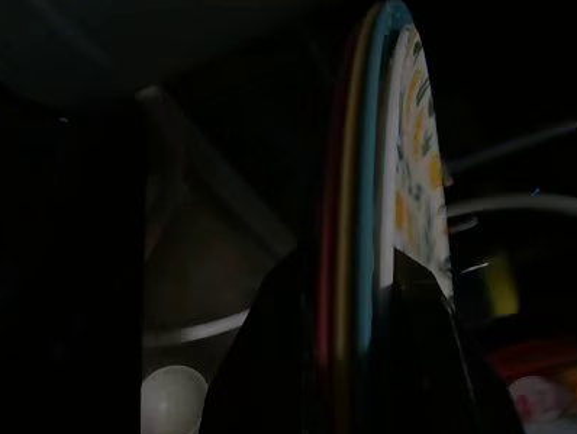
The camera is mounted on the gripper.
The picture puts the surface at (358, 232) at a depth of 84 mm.
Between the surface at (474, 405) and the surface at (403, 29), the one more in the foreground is the surface at (474, 405).
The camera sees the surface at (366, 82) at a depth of 98 mm.
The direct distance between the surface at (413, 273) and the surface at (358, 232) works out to 11 mm.
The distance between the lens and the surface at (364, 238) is 84 mm.
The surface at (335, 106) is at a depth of 97 mm.
